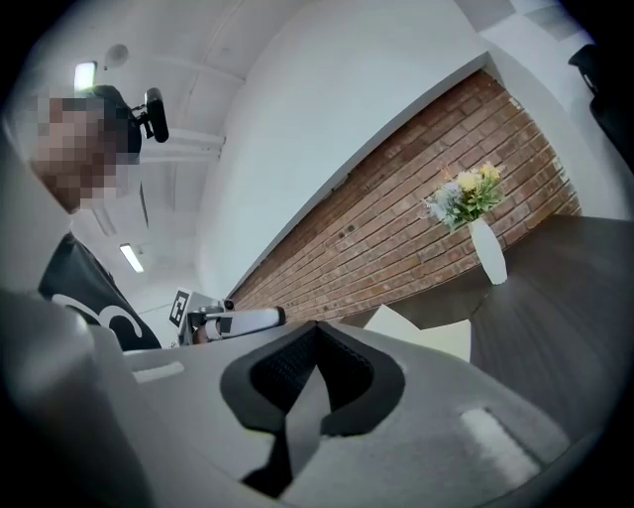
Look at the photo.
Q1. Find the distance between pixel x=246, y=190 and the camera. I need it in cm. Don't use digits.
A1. One hundred nine centimetres

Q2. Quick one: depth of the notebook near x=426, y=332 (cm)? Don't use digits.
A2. Thirty-four centimetres

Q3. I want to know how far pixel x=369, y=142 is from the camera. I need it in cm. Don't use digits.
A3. Fifty-one centimetres

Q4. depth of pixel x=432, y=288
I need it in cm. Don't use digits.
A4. Fifty-six centimetres

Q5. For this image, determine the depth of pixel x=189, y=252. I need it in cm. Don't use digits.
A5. Three hundred nine centimetres

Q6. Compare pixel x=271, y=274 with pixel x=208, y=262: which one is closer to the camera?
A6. Pixel x=271, y=274

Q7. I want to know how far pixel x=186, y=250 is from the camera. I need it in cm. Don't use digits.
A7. Two hundred ninety-six centimetres

